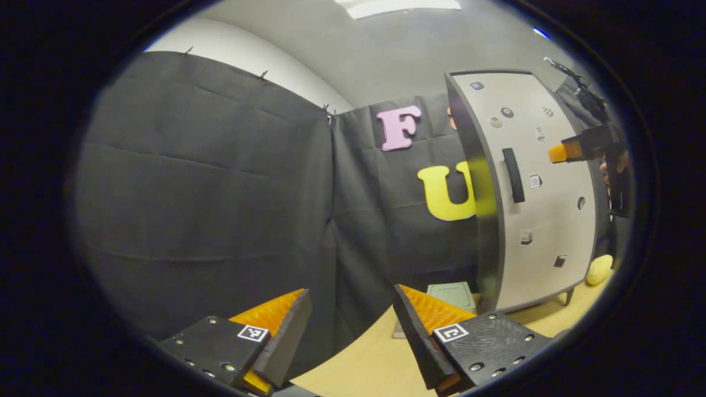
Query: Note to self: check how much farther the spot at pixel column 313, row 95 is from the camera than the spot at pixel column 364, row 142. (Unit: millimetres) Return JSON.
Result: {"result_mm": 587}
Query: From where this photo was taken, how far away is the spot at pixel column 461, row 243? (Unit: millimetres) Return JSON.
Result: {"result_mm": 857}
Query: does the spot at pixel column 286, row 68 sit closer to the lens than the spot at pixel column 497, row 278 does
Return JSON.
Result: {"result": false}
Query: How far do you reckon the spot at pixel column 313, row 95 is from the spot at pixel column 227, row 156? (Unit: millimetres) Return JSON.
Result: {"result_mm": 1685}
